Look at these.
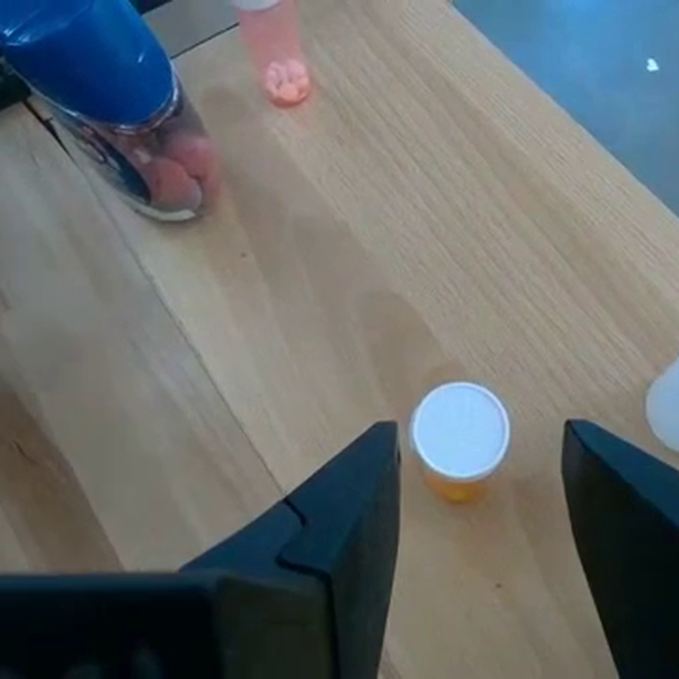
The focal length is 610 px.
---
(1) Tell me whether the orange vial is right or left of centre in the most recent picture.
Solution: Right.
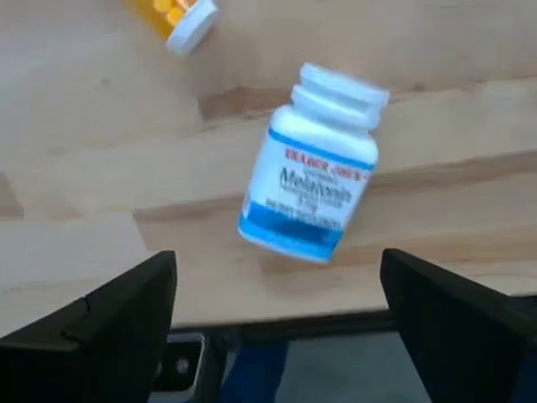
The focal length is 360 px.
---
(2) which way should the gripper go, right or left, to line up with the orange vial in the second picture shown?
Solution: Left.
